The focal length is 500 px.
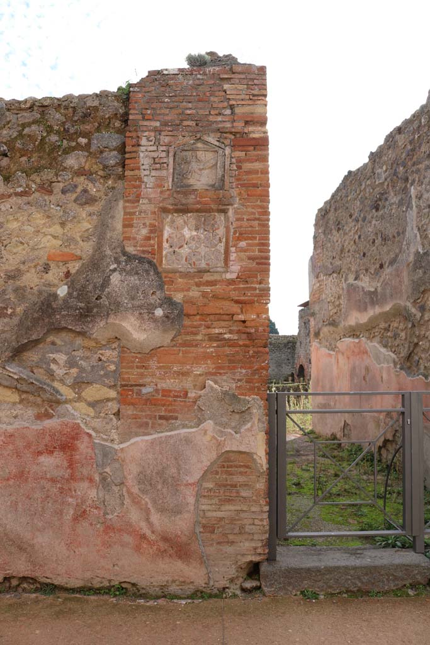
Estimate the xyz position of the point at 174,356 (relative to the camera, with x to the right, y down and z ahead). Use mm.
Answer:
(-276, 235, 3445)

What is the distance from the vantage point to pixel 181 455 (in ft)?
11.1

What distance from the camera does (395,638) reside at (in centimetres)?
286

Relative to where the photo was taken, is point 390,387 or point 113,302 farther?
point 390,387

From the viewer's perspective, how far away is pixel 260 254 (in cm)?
346

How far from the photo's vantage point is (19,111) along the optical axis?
12.3 feet

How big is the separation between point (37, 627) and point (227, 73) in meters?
3.80

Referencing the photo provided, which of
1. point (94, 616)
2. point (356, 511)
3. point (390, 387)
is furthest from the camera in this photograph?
point (390, 387)

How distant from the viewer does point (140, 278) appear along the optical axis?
350 cm

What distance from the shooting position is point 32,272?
362 centimetres

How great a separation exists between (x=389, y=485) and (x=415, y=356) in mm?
1484

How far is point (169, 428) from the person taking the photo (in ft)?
11.2

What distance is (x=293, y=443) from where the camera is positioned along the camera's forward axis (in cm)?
720

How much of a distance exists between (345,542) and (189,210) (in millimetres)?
2858

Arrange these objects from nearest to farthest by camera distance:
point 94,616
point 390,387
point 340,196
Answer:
1. point 94,616
2. point 390,387
3. point 340,196

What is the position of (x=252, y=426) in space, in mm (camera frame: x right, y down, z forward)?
(254, 696, 3387)

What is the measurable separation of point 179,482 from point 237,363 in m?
0.89

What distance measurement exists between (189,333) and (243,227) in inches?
32.4

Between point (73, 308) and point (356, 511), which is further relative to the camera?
point (356, 511)

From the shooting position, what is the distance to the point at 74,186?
12.0 ft

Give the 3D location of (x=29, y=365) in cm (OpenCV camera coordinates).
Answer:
(-130, 30, 354)

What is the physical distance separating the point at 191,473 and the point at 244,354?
0.87 meters

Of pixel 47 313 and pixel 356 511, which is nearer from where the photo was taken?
pixel 47 313
